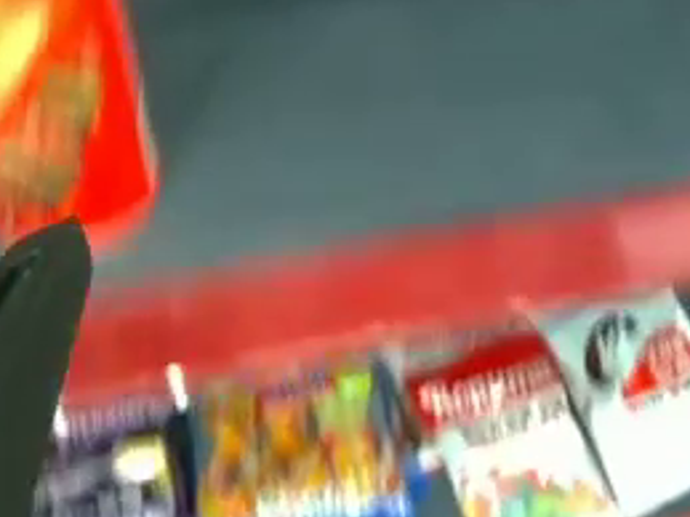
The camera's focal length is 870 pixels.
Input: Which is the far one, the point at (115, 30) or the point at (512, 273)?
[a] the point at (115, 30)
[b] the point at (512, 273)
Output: b
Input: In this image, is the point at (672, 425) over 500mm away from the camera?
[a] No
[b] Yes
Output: b
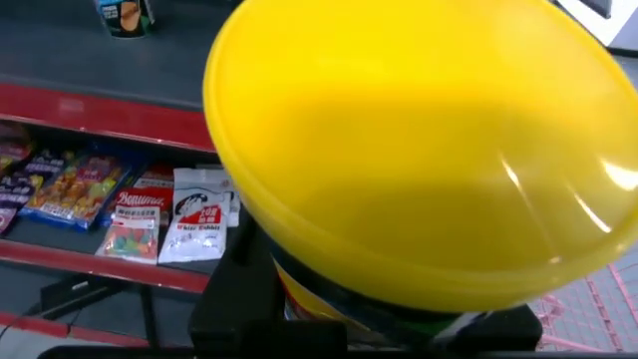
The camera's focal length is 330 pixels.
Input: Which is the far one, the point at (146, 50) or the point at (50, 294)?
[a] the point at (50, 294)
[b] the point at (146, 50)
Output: a
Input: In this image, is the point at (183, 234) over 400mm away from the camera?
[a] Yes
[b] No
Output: a
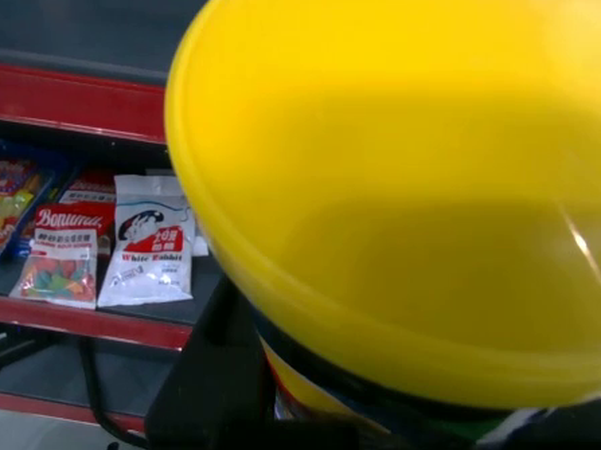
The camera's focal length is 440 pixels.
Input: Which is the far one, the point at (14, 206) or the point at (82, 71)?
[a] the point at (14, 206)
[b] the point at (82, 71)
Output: a
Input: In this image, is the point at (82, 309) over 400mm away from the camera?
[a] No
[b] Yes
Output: b
